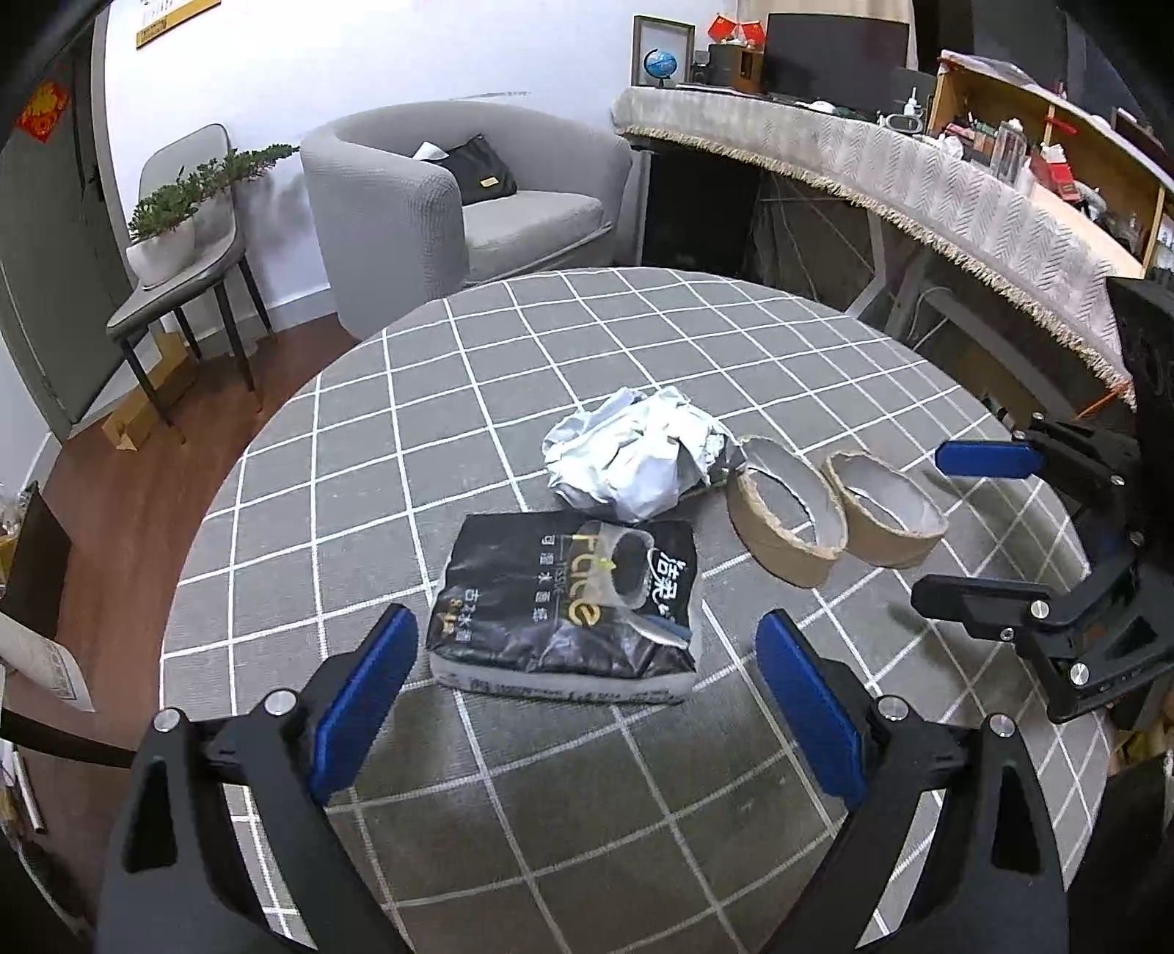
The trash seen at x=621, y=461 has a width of 5.5 cm.
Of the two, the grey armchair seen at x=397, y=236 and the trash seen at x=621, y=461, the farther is the grey armchair.
